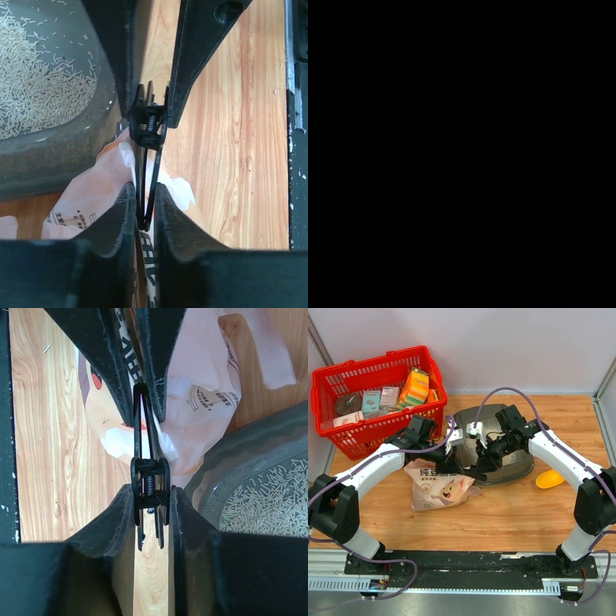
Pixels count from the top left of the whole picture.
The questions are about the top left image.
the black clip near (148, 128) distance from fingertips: 1.3 inches
